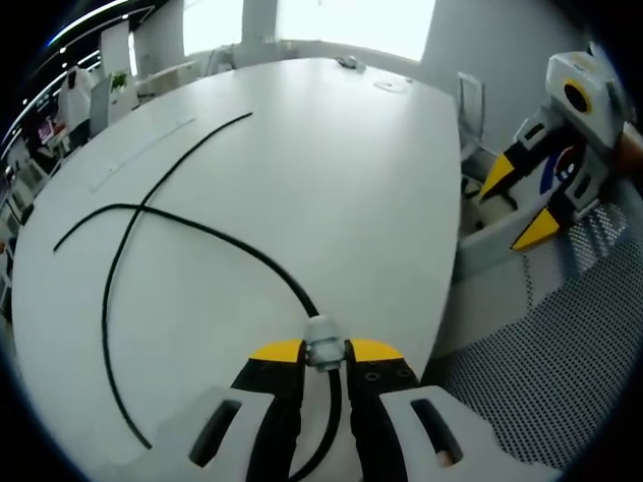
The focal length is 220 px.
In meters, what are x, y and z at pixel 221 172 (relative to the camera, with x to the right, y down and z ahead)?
(-0.141, -0.097, 0.269)

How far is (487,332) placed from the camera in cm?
14.3

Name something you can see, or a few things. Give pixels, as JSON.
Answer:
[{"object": "small pale cable gland", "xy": [323, 338]}, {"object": "black cable", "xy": [217, 233]}]

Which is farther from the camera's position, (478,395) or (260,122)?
(260,122)

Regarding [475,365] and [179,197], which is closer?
[475,365]

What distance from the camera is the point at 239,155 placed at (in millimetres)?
298

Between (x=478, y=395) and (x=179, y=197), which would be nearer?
(x=478, y=395)

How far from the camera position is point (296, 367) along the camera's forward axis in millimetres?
76

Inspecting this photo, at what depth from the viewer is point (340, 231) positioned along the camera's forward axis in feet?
0.738

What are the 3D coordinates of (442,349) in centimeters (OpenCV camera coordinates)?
(11.7, 10.5, 16.6)

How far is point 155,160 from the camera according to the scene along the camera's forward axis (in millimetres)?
288

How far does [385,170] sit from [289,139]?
0.168m

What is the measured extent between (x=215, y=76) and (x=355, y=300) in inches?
47.97

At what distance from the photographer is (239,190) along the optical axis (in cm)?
24.8

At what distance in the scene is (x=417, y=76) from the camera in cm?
145.3

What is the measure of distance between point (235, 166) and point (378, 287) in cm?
24.9

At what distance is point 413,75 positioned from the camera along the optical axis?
1.466 m

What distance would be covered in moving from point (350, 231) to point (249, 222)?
10.8 centimetres
